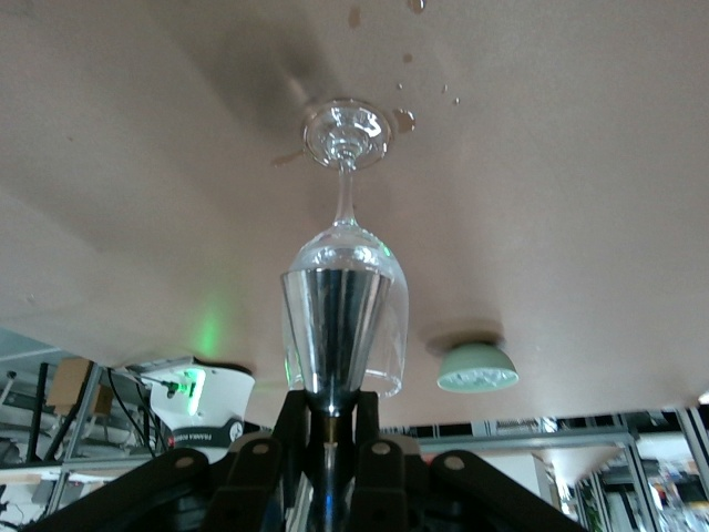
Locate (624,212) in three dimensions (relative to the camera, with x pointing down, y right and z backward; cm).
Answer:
(-5.7, 26.2, -41.9)

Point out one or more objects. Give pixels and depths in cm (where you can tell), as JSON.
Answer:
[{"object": "jigger", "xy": [334, 334], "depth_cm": 13.8}, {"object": "wine glass", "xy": [346, 267]}, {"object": "green bowl", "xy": [476, 367], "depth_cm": 67.5}]

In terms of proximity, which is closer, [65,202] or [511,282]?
[65,202]

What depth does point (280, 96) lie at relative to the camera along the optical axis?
30.3 cm

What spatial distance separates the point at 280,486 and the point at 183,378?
0.766 metres

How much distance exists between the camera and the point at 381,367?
23.8 cm

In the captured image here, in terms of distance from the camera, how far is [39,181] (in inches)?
14.70

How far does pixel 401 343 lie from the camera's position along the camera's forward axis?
25.7cm

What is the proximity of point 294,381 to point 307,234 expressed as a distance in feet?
0.651

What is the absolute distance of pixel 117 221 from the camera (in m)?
0.426

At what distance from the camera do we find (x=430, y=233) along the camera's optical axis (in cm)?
44.7

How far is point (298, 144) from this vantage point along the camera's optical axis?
342 mm

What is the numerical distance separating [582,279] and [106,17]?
1.774 ft

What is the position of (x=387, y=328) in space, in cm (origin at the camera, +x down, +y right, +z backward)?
(3.3, 1.7, -24.4)

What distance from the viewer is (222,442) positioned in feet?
2.494

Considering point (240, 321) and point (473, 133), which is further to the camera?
point (240, 321)

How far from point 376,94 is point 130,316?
0.508 meters

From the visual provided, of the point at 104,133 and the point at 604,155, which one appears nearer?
the point at 104,133
